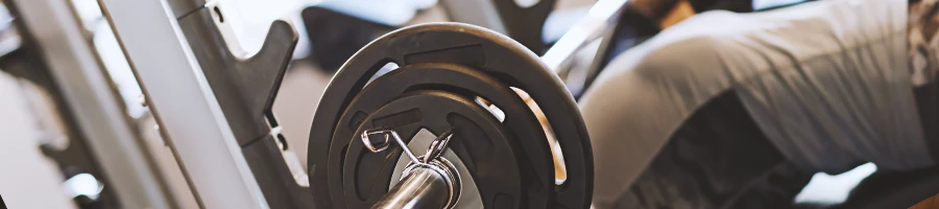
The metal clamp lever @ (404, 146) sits 76 centimeters from the camera.
